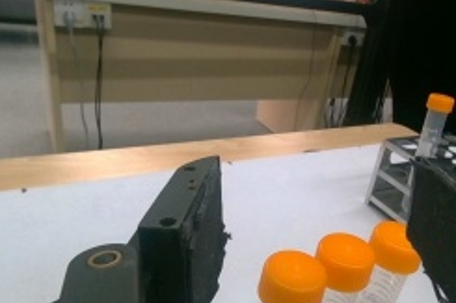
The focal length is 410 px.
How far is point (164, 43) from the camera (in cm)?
147.5
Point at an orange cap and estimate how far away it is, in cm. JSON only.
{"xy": [293, 281], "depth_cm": 12.3}
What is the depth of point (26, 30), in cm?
372.2
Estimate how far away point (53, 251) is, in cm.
28.7
